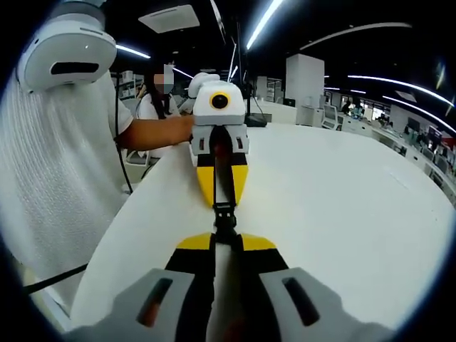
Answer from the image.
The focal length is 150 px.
Query: Would choosing the forearm at (146, 135) be an error if the request was for whichever of the forearm at (146, 135) and the black plastic buckle at (225, 222) is further right in the image?
Result: yes
Query: A scan reads the image's pixels row by row starting from the top. Which does it reach first, the forearm at (146, 135) or the black plastic buckle at (225, 222)?
Result: the forearm
Query: If this were one lens of a stereo pair, which would show the smaller disparity between left and right images: the black plastic buckle at (225, 222) or the forearm at (146, 135)?
Result: the forearm
Query: Which way would a fan aimed from the black plastic buckle at (225, 222) at the forearm at (146, 135) push the air, left or right as seen by the camera?
Result: left
